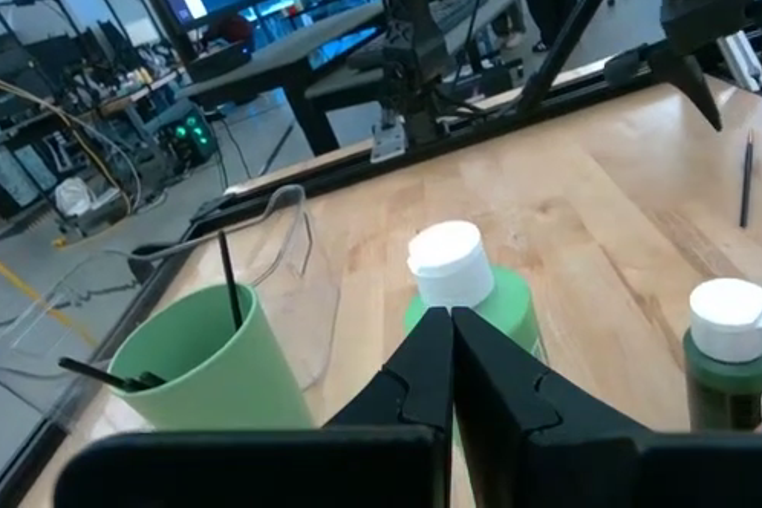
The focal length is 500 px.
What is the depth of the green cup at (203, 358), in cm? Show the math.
Physical span: about 9.2 cm
Opposite edges: (113, 358), (285, 358)
Span in the image = 285 - 113 = 172 px
Distance from the camera = focal length * physical span / span in the image = 500 * 9.2 / 172 = 26.7 cm
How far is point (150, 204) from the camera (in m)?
3.946
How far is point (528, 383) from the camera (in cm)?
7.0
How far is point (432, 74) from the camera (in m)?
0.638
